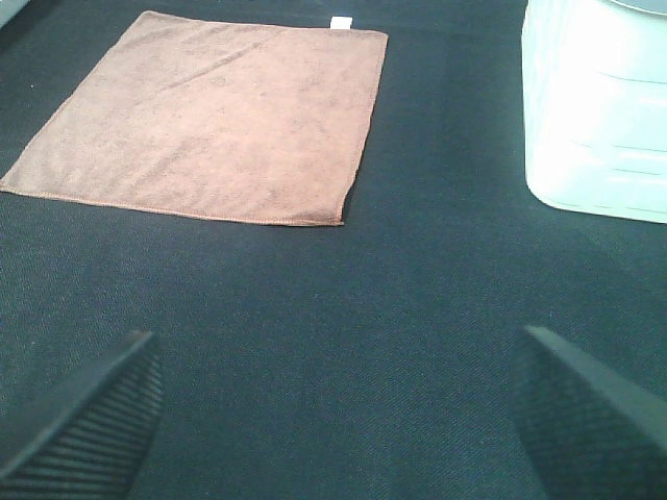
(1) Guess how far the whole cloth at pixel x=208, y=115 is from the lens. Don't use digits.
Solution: Twenty-two inches.
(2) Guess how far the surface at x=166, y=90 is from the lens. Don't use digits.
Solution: Twenty-three inches.
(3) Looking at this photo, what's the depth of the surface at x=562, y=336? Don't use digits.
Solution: Sixteen inches.
